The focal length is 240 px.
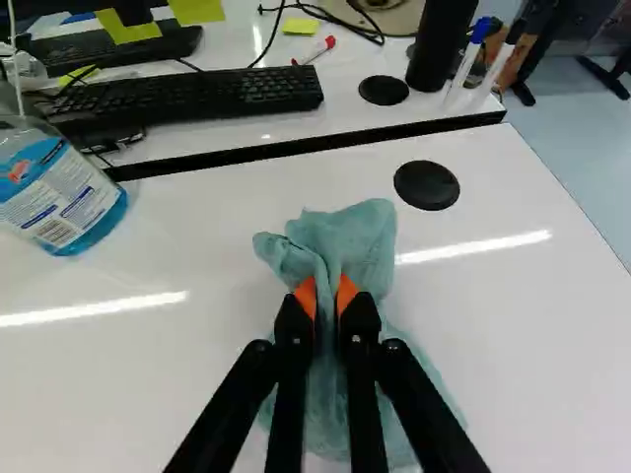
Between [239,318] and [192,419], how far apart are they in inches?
3.61

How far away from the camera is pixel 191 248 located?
0.285m

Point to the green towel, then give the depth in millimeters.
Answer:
(362, 247), 163 millimeters

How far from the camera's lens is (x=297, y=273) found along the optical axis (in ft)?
0.515

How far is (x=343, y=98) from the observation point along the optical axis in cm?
41.4

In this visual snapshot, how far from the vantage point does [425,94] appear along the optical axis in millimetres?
418

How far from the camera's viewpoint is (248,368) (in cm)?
11.2

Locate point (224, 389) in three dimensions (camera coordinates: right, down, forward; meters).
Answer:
(-0.044, 0.063, 0.102)

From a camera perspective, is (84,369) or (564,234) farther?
(564,234)

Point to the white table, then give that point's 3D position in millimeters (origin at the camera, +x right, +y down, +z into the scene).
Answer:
(532, 336), at (213, 94, 238)

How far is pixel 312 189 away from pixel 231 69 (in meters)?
0.295

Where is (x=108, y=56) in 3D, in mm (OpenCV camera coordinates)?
(-436, -381, 456)

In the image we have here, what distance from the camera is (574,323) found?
0.243 meters

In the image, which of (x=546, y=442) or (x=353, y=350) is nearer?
(x=353, y=350)

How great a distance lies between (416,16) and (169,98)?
1.775 feet

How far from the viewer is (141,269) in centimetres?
27.2

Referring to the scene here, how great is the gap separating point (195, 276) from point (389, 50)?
1.858 ft

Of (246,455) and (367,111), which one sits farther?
(367,111)

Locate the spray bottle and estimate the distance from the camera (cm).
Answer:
[64,197], 23.9 cm

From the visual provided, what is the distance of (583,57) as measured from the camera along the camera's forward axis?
1973mm
